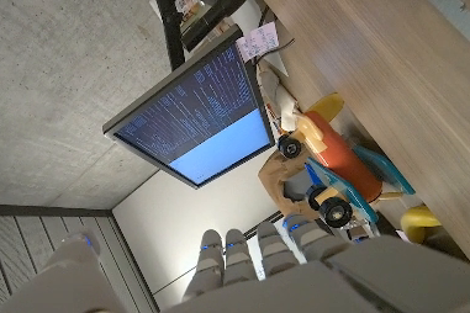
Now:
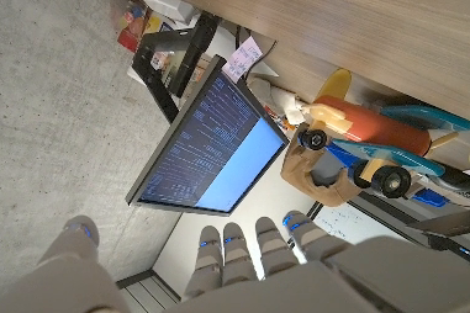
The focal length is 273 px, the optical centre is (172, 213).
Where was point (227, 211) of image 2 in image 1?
[197, 184]
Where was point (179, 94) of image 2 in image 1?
[190, 47]
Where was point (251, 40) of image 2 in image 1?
[272, 25]
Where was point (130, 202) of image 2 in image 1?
[105, 132]
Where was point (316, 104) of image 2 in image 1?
[304, 115]
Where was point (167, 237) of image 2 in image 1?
[136, 186]
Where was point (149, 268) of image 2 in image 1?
[109, 208]
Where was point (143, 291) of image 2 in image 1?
[96, 227]
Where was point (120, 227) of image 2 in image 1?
[93, 157]
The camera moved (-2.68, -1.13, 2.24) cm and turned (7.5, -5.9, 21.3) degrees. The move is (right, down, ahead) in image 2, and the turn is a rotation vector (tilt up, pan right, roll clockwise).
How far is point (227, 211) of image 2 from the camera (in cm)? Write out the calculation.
Match in image 1: (197, 184)
Lens distortion: small
Corrected for the turn = (197, 184) rotated by (-7.5, 5.9, -21.3) degrees = (219, 207)
Shift in x = 219 - 227 = -8 px, too small to triangulate
Depth: about 113.2 cm
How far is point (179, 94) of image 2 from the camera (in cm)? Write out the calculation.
Match in image 1: (190, 47)
Lens distortion: small, but non-square pixels can throw off triangulation
Depth: about 65.5 cm
